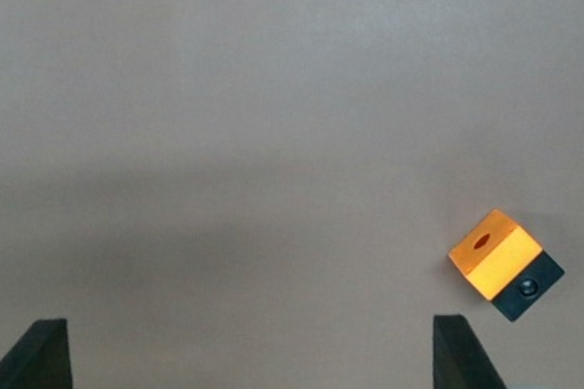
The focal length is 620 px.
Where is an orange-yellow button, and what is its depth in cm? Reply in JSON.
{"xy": [500, 248], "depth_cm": 58.1}
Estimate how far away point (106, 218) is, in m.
0.66
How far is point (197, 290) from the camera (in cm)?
66.5
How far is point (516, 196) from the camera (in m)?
0.65
